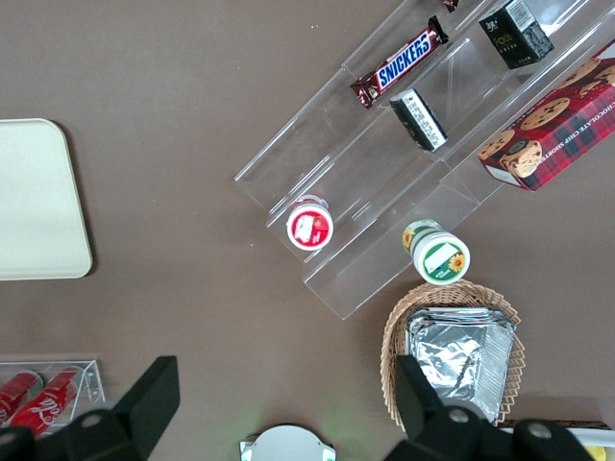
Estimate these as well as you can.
1. From the camera, how far is the surface at (72,267)?
The depth is 61.5 cm.
2. how far is the surface at (94,147) from the surface at (255,101) in real life
Estimated: 24.7 cm.
3. From this vantage point, how far off is the surface at (94,147)?
It's about 56.5 cm away.
4. Give the depth of the surface at (524,275) relative to the camera.
It's roughly 61.6 cm from the lens.
5. Estimate depth: the surface at (557,199).
Looks like 57.9 cm.
